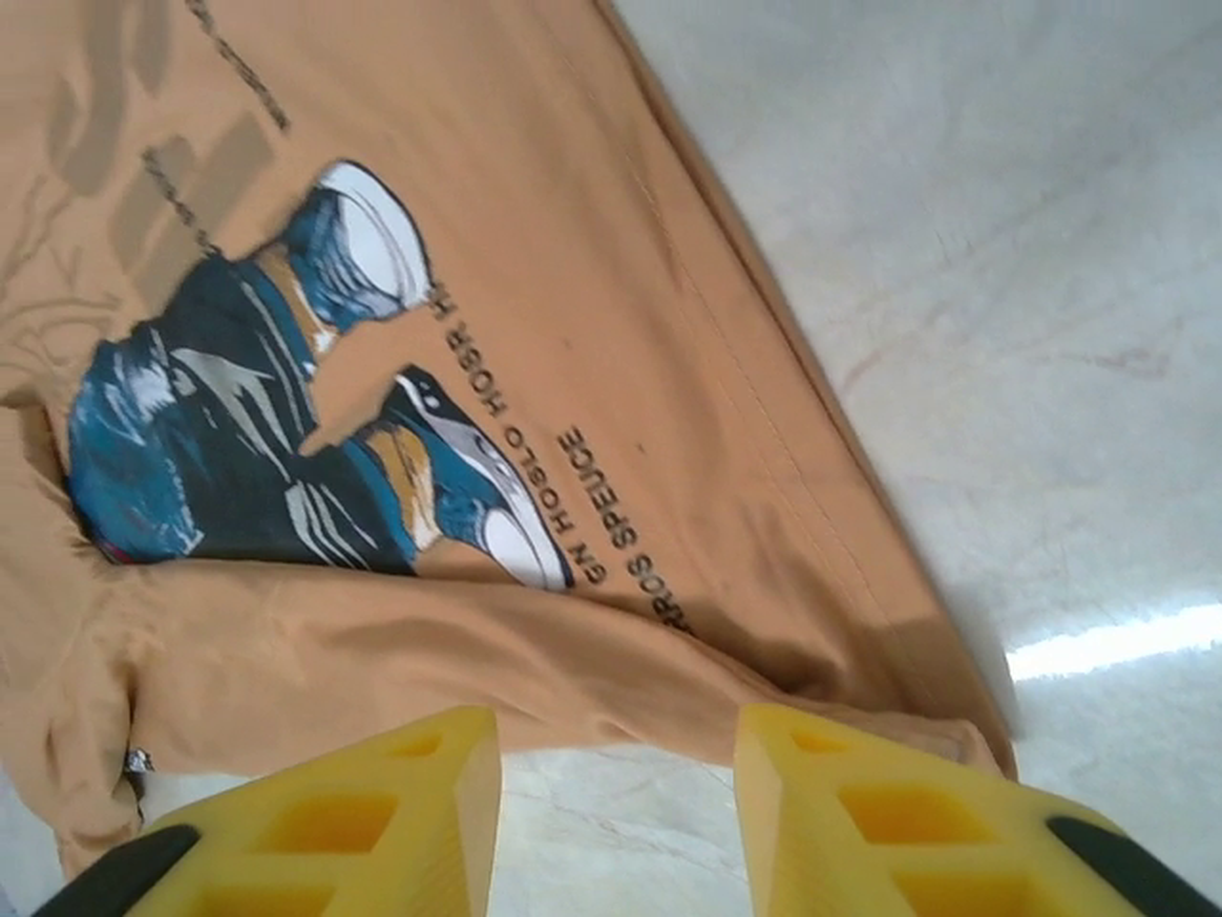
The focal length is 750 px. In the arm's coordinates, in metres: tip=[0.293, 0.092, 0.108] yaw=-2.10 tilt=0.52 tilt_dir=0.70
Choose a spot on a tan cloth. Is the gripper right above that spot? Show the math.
Tan cloth: at (600, 319)
Going straight down, the gripper lands at: (813, 498)
Error right in the picture ≈ -0.057 m
Error up in the picture ≈ 0.040 m
Picture right, in the arm's axes = (cos(yaw), sin(yaw)) = (cos(-2.10), sin(-2.10)) = (-0.505, -0.863)
Picture up, in the arm's axes = (-sin(yaw), cos(yaw)) = (0.863, -0.505)
Move = error right · picture right + error up · picture up = -0.057 · (-0.505, -0.863) + 0.040 · (0.863, -0.505) = (0.063, 0.029) m
Target = tip + move = (0.293, 0.092) + (0.063, 0.029) = (0.356, 0.121) m
Length of the move = √(0.063² + 0.029²) = 0.069 m
Lined up (within 0.02 m)? 0.069 ≥ 0.02, so no
